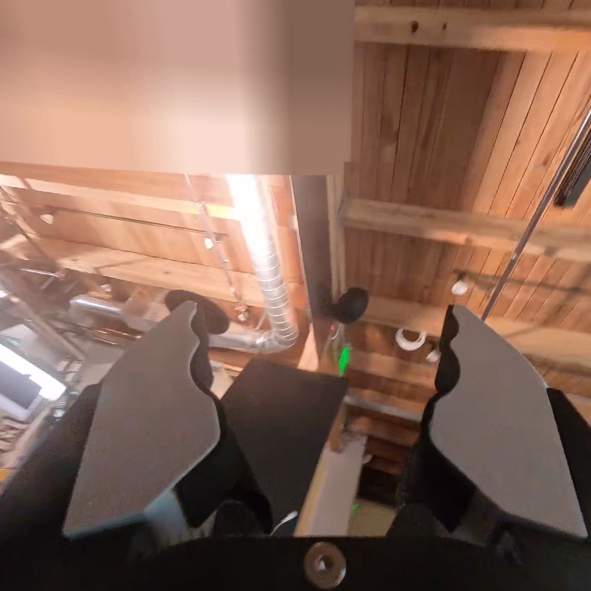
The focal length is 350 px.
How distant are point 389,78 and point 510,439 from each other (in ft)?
8.882

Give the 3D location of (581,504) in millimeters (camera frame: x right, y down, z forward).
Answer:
(51, 37, 55)

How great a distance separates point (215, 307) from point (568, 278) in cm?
295.6

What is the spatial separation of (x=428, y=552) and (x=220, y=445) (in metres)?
0.043

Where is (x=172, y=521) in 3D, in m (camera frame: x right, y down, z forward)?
(-0.022, 0.041, 0.063)

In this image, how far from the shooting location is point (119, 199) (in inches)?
137.98

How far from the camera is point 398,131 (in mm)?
2531

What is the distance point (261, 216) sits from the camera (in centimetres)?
250.8

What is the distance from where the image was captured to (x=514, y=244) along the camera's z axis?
2.521 m

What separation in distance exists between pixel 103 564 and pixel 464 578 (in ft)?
0.173

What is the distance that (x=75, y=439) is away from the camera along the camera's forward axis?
0.243ft

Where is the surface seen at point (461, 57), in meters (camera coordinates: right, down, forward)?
(0.983, -1.368, 2.093)

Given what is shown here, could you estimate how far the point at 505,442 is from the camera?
0.067 m

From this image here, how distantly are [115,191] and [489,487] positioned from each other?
3906 mm

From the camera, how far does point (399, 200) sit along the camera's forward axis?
2.920m

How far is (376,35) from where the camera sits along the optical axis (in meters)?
1.945

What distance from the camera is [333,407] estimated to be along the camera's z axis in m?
0.817
